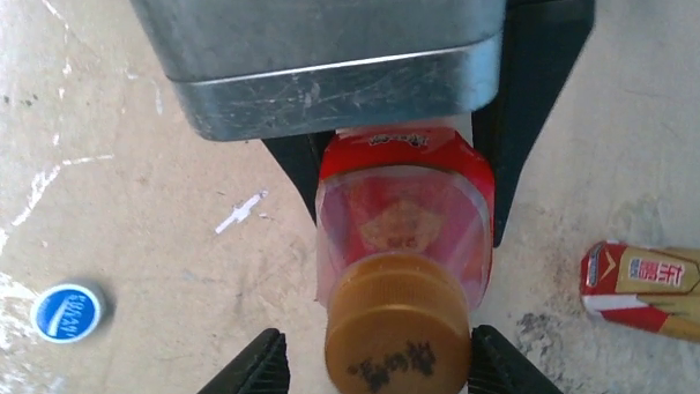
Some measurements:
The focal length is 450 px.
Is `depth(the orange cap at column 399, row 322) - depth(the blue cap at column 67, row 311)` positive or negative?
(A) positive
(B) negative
(B) negative
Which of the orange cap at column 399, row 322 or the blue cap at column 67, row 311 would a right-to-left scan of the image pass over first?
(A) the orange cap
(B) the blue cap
(A) the orange cap
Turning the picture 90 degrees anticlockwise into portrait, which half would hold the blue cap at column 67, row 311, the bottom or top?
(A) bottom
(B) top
(A) bottom
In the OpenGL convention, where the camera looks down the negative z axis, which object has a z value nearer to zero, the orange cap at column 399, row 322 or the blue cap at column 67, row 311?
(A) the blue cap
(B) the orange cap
(B) the orange cap
